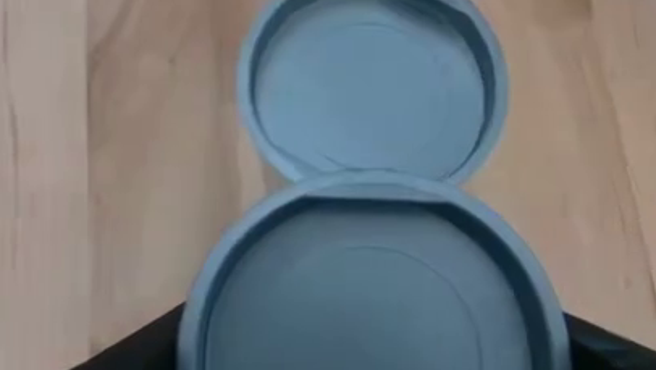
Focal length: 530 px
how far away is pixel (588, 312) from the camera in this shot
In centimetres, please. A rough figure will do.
around 17 cm
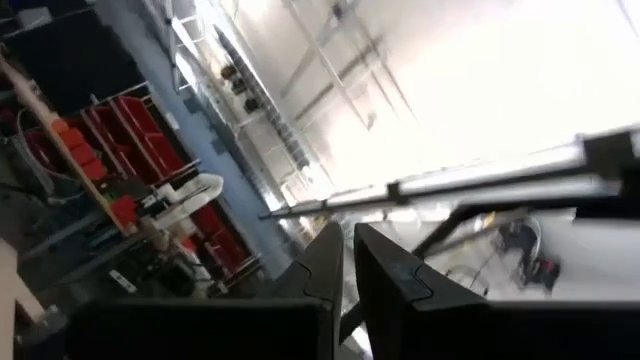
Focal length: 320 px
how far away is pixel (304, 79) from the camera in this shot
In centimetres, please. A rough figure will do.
around 316 cm
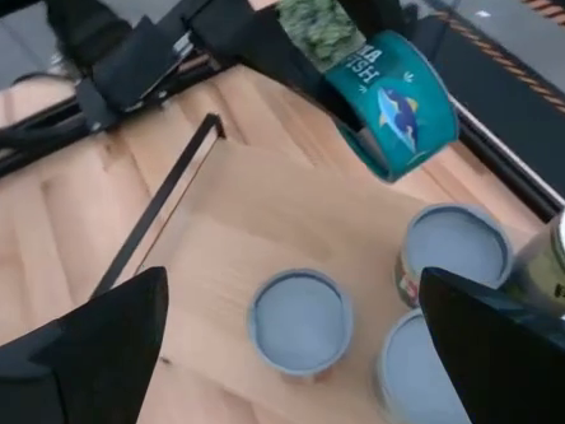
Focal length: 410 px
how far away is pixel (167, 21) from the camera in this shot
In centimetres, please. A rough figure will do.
around 17 cm
